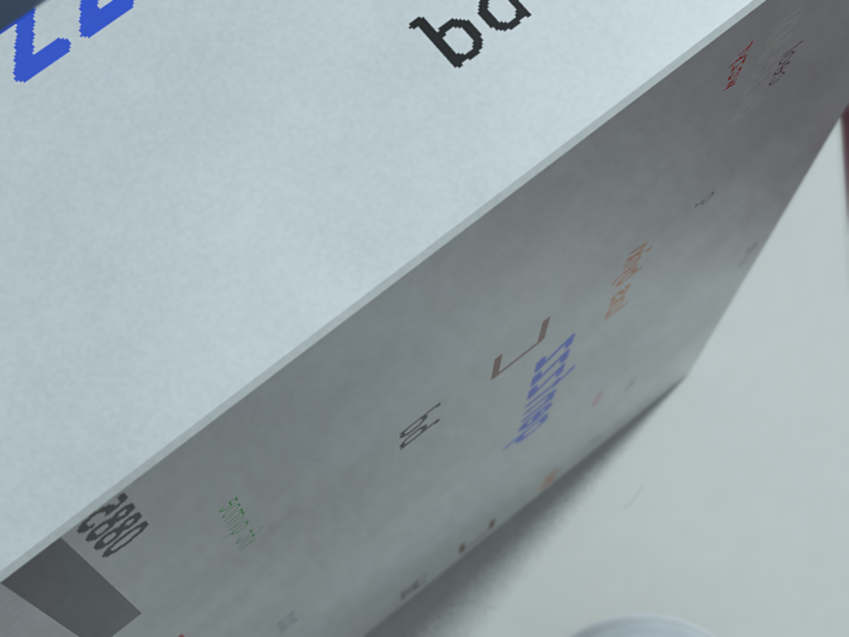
**How far is point 283,159 to point 109,507? Use cm. No need to be exact. Digits only.**
5

**How far does point 743,230 lie from the point of view of this shot? Use cm. No need to be exact. Digits only.**
35

**Estimate depth: point 218,234. Use cm. No need to be exact. Digits only.**
20

**Which one is closer up, point 335,615 or point 109,507?**
point 109,507

**Measure how far point 811,69 and point 629,454 are from each other. Use cm. No need to be exact. Digits only.**
23

**Which one is more in the foreground, point 811,69 or point 283,159?**
point 283,159

